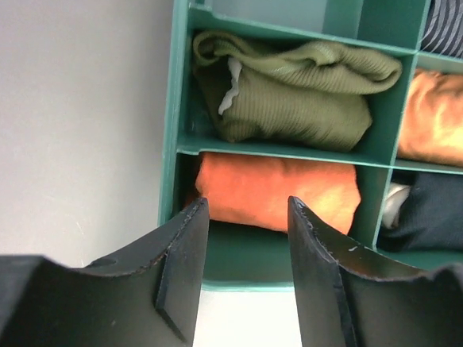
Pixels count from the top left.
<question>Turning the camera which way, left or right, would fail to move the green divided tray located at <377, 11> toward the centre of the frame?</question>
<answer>Left.</answer>
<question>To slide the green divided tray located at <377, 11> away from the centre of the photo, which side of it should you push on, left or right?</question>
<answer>Left.</answer>
